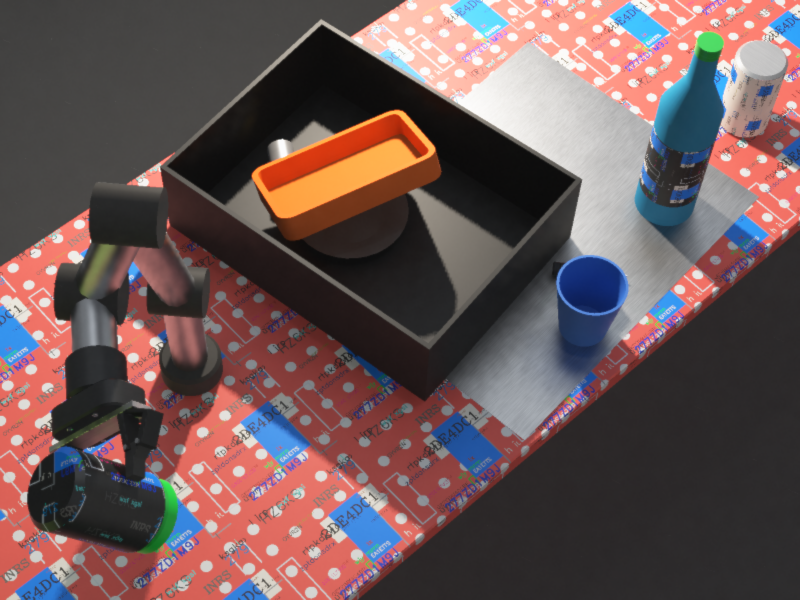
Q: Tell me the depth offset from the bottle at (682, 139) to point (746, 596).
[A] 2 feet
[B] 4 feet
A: A
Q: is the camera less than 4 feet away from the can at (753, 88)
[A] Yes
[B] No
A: B
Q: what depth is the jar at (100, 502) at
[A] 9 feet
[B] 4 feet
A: B
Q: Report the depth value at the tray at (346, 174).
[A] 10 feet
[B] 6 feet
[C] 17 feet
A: B
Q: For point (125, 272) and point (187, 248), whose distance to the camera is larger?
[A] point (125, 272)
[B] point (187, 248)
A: B
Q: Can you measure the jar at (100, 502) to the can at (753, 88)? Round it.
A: 3 feet
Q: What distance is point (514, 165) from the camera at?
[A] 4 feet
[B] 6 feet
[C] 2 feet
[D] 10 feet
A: B
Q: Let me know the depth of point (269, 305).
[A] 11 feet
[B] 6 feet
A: B
